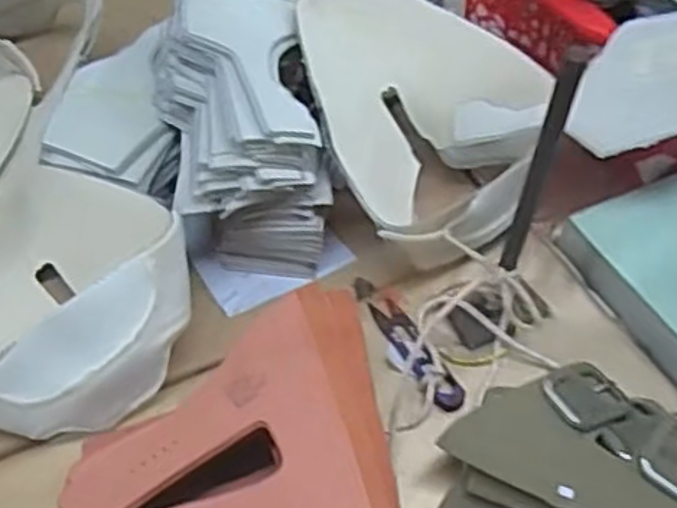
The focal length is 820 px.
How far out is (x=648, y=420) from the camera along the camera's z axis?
1.617 feet

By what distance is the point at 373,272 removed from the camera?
614 mm

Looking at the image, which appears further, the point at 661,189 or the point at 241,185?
the point at 661,189

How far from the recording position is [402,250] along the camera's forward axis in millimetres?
624

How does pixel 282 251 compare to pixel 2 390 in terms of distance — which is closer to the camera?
pixel 2 390

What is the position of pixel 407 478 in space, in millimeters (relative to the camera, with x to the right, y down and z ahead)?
(43, 139, 503)

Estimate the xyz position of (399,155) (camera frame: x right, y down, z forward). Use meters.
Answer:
(0.044, -0.072, 0.625)

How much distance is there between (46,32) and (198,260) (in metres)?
0.329

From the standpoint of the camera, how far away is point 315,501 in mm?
432

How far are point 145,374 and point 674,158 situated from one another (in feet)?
1.363

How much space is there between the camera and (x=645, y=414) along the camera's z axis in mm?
504

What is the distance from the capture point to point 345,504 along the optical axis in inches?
16.97

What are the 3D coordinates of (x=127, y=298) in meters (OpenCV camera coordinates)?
(-0.129, 0.027, 0.495)

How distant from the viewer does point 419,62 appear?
0.624m

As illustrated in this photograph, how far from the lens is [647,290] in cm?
57.0

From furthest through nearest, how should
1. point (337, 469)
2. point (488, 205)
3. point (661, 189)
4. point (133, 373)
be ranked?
point (661, 189) → point (488, 205) → point (133, 373) → point (337, 469)

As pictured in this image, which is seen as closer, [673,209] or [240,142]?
[240,142]

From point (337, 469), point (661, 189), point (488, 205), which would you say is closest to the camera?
point (337, 469)

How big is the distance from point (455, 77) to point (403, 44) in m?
0.045

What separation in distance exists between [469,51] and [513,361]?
0.228 m

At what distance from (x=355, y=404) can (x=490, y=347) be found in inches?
5.32

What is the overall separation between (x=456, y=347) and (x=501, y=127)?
172 mm

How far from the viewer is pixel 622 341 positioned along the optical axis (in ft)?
1.870
